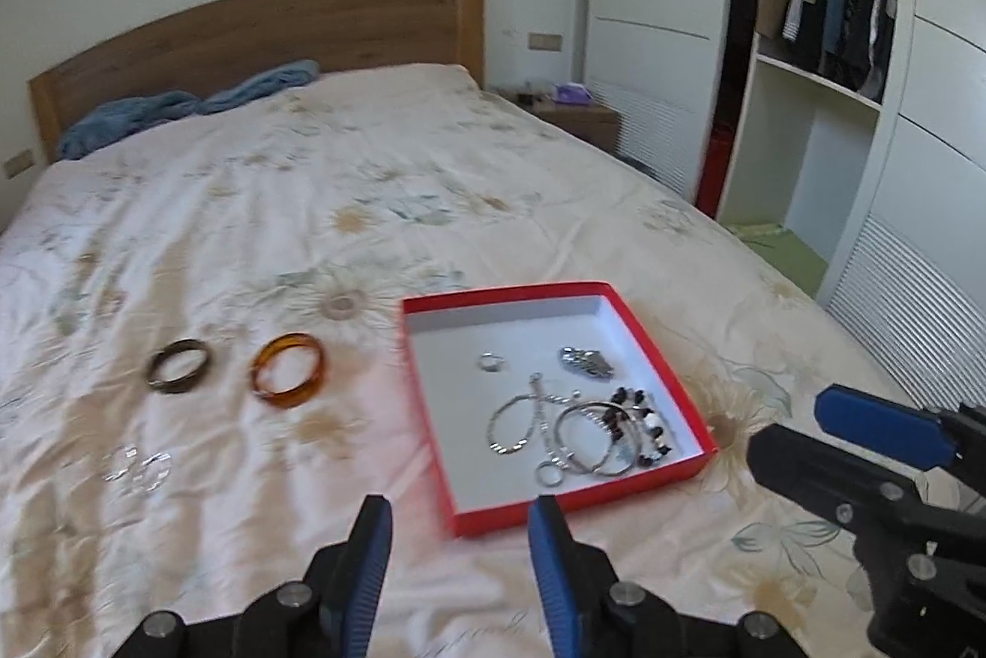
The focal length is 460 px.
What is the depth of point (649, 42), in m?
1.273
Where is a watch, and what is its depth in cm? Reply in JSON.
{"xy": [585, 362], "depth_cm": 39.7}
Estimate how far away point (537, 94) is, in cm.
166.9
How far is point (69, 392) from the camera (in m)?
0.370
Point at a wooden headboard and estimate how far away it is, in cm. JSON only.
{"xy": [258, 43], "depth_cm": 121.4}
